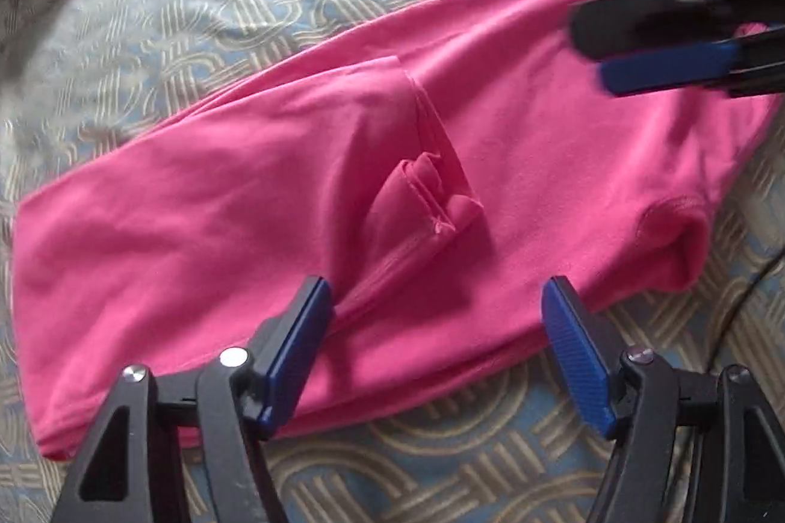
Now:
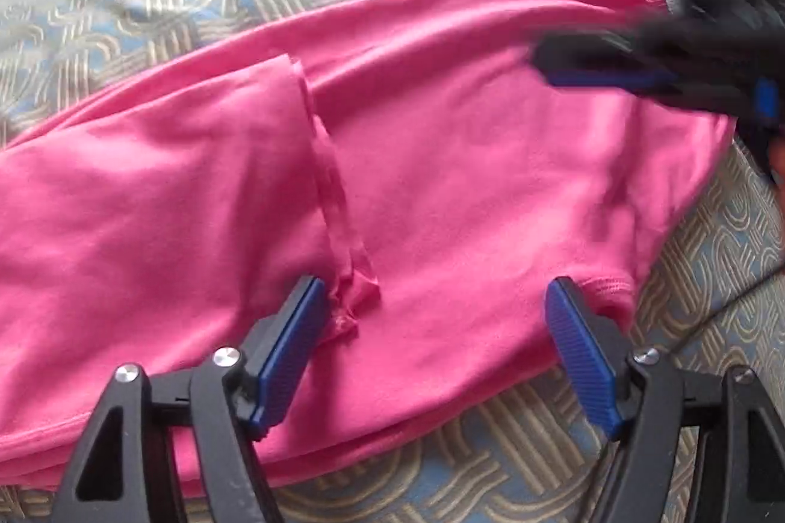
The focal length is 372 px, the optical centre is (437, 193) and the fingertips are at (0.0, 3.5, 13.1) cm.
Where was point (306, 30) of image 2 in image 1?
[393, 27]
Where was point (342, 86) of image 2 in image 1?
[434, 68]
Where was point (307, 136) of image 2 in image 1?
[412, 109]
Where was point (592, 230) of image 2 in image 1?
[664, 165]
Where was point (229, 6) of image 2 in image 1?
[318, 18]
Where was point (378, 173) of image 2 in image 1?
[474, 131]
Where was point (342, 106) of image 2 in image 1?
[436, 84]
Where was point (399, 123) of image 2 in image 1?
[487, 93]
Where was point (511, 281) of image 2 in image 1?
[598, 211]
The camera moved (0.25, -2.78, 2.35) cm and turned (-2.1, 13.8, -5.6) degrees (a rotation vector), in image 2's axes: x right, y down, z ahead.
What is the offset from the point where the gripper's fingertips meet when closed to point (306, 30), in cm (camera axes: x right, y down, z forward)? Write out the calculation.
In image 1: (393, 27)
Lens distortion: too large to triangulate
Estimated depth ~ 16.8 cm
Right of the camera ~ -6.7 cm
Down from the camera ~ -8.3 cm
From the fingertips = (right, down, depth) - fingertips = (-6.7, -8.3, 16.8) - (0.0, 3.5, 13.1) = (-6.7, -11.8, 3.7) cm
Would the fingertips close on that exact spot? no
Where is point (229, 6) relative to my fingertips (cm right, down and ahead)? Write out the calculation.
In image 1: (318, 18)
Lens distortion: too large to triangulate
Estimated depth ~ 17.3 cm
Right of the camera ~ -12.3 cm
Down from the camera ~ -11.0 cm
From the fingertips = (right, down, depth) - fingertips = (-12.3, -11.0, 17.3) - (0.0, 3.5, 13.1) = (-12.3, -14.5, 4.2) cm
Would the fingertips close on that exact spot? no
